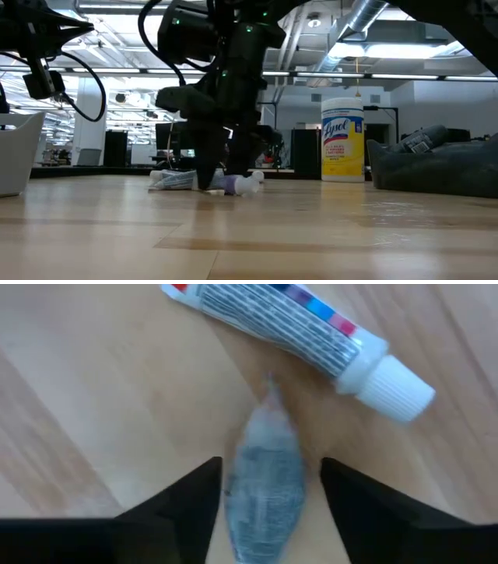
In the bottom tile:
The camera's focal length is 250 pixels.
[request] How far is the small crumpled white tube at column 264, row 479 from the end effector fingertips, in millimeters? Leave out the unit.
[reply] 15
